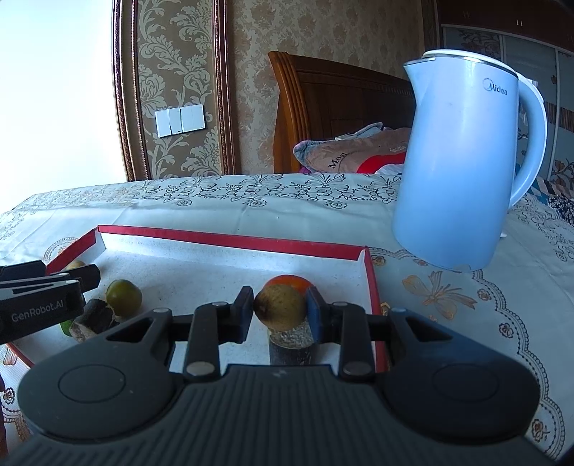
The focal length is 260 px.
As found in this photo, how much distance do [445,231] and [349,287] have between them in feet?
0.399

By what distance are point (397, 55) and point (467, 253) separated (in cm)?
204.4

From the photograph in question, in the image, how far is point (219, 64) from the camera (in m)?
0.807

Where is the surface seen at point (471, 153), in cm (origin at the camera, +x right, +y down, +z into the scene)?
(18.6, -7.0, 20.1)

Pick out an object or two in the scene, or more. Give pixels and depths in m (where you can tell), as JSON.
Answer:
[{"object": "orange", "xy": [289, 280]}, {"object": "shallow red-rimmed tray", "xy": [230, 241], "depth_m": 0.254}, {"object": "brownish round fruit", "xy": [280, 307], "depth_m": 0.124}, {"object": "light blue kettle", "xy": [462, 161], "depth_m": 0.210}]

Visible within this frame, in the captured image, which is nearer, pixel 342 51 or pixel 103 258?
pixel 103 258

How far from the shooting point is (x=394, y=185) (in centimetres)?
46.1

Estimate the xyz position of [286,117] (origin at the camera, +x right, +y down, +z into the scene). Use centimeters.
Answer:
(3.1, -44.4, 102.6)

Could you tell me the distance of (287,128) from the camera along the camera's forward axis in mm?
1046

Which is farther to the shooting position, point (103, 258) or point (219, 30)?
point (219, 30)

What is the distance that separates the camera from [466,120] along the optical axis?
0.192m

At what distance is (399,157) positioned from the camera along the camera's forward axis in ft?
3.439

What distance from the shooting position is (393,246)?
290 mm

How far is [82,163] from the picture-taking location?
0.671 m

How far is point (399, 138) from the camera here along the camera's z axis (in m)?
1.273

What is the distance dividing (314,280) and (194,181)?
1.155ft

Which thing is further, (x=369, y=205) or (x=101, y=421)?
(x=369, y=205)

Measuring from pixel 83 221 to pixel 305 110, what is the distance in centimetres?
94.3
